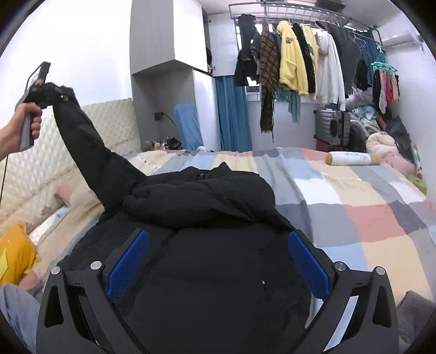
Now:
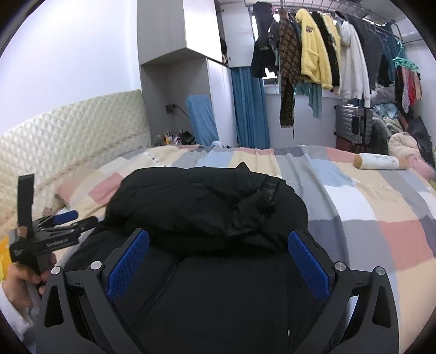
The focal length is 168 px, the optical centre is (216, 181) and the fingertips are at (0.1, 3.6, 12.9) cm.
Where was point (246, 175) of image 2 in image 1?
[226, 173]
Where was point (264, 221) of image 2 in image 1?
[243, 208]
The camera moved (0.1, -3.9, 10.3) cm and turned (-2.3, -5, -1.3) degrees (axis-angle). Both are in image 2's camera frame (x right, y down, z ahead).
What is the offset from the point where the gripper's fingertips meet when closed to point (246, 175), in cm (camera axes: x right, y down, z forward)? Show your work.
In image 1: (226, 173)
Lens distortion: small
Corrected for the turn = (226, 173) rotated by (2.3, 5, 1.3) degrees = (241, 167)
Parallax in y = 167 - 175 = -8 px, too small to triangulate
Depth by eye ≈ 30.7 cm
Right of the camera = (x - centre x) * depth / focal length = (246 - 216) * 30.7 / 168 = 5.5 cm
Down from the camera = (y - centre y) * depth / focal length = (175 - 181) * 30.7 / 168 = -1.1 cm
Offset = (right, down, depth) - fingertips = (5.5, -1.1, 30.7) - (0.1, 3.6, 12.9) = (5.4, -4.7, 17.8) cm
Between the fingers? no
